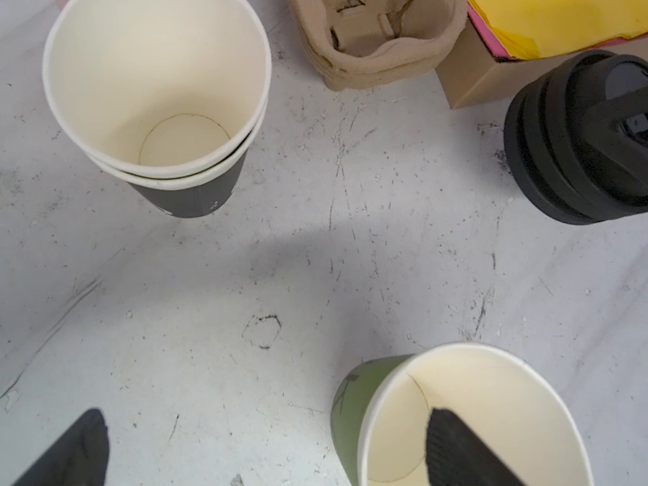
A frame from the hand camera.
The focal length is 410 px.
<question>Lateral avoidance of the shallow brown cardboard tray @ <477, 77>: which direction should the gripper move?</question>
<answer>left</answer>
<question>Gripper should avoid the shallow brown cardboard tray @ <477, 77>. Up or down in the image?</question>
<answer>down</answer>
<question>When the green paper cup @ <525, 400> is the comparison point, does the shallow brown cardboard tray @ <477, 77> sit farther from the camera or closer to it?</question>
<answer>farther</answer>
<question>Which direction, right or left, takes the gripper farther from the green paper cup @ <525, 400>?</question>
<answer>left</answer>
